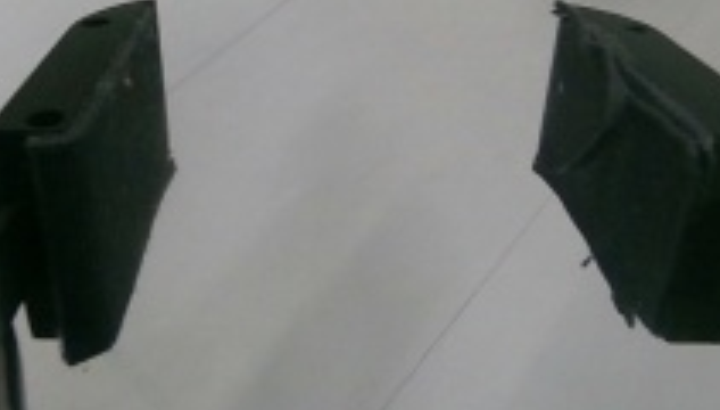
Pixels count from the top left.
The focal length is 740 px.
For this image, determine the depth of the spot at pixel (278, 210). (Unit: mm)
179 mm
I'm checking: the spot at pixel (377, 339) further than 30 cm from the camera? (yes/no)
no
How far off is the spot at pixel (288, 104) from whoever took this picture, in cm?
19.5 cm
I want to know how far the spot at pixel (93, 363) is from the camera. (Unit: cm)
15.6 cm
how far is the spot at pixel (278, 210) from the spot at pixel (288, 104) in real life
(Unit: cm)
3.2 cm
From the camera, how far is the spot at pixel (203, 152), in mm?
184 mm
